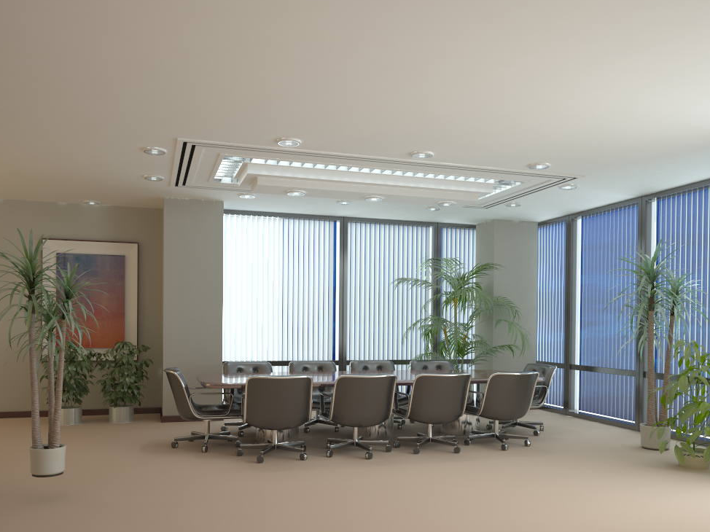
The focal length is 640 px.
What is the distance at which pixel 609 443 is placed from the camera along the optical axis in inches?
287

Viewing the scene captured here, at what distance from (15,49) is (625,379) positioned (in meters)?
7.91

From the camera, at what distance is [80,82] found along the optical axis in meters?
4.68

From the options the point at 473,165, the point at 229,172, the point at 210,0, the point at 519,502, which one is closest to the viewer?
the point at 210,0

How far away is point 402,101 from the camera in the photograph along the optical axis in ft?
16.4

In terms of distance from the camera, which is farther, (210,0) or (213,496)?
(213,496)

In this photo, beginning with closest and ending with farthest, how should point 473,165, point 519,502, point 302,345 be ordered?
point 519,502 → point 473,165 → point 302,345

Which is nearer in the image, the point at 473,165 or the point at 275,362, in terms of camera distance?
the point at 473,165

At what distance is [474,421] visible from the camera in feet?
25.3

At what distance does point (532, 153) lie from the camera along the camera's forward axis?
643 cm

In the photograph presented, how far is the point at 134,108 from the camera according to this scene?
17.2ft

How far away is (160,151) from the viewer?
6.39 meters

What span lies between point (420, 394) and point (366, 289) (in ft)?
12.9

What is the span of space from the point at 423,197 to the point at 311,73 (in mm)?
3454

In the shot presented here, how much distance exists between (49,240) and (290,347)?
3756 mm

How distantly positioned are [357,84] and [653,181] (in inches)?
178

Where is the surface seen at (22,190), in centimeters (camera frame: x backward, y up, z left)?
(-844, 97, 430)

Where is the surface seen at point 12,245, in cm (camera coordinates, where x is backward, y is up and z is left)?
(-900, 27, 477)

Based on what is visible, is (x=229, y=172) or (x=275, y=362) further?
(x=275, y=362)

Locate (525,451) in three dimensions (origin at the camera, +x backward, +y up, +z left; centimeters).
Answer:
(-677, -199, -184)

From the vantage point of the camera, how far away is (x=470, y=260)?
10982mm

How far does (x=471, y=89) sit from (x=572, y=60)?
2.46 ft

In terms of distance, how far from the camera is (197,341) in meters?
8.75
